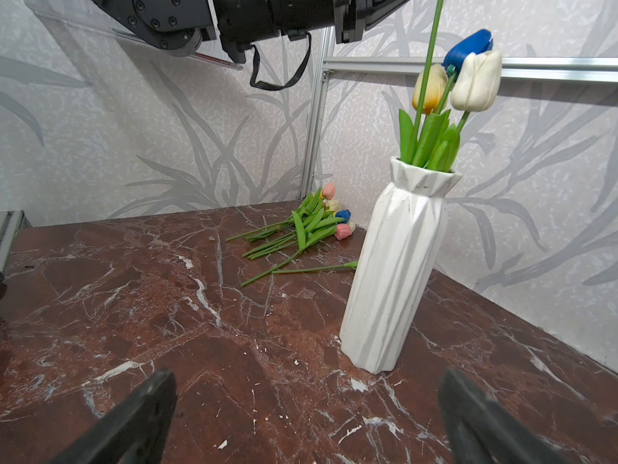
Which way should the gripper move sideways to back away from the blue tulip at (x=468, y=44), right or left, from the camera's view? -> left
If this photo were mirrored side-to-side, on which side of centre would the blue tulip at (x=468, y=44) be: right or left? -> left
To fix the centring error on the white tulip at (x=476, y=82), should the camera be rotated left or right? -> right
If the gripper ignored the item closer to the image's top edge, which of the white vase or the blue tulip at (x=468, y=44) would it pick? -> the white vase
